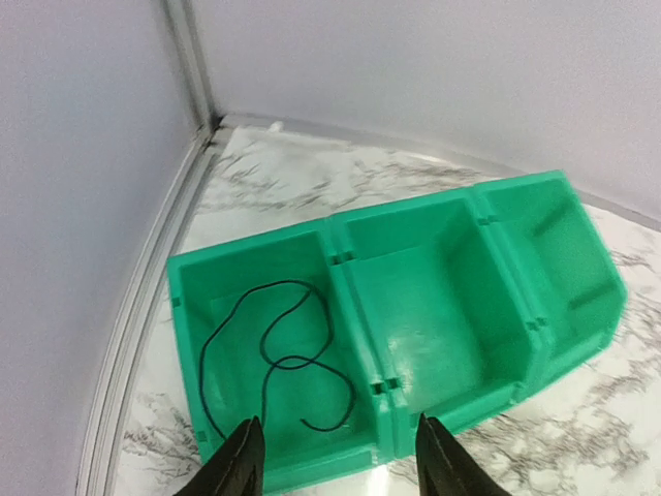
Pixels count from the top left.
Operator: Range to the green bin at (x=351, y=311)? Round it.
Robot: 22cm.
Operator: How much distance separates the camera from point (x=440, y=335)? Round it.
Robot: 29cm.
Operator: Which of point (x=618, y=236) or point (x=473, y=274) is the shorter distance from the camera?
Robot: Point (x=473, y=274).
